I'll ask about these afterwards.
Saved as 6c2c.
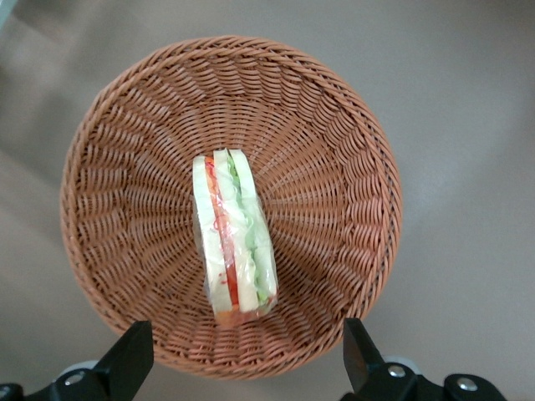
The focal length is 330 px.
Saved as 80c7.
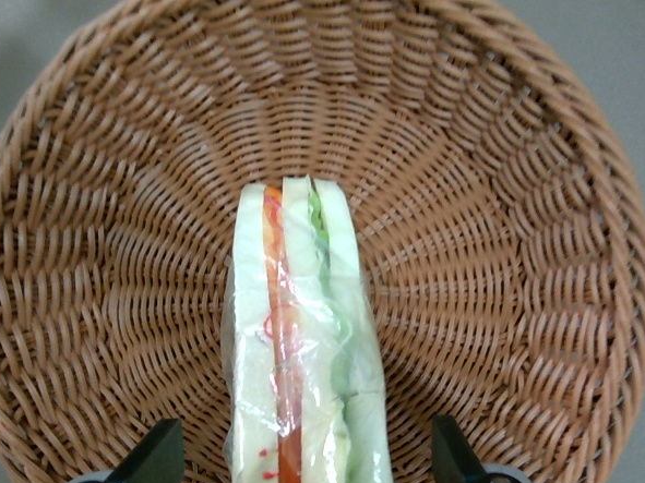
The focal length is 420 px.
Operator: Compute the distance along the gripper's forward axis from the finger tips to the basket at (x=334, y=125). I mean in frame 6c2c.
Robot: About 144 mm.
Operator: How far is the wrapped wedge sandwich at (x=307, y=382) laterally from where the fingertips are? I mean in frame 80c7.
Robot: 3 mm right.
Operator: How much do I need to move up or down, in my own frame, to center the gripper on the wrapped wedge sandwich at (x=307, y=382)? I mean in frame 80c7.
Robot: 23 mm up.
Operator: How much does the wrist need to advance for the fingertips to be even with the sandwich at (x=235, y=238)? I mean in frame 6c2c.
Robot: About 74 mm.
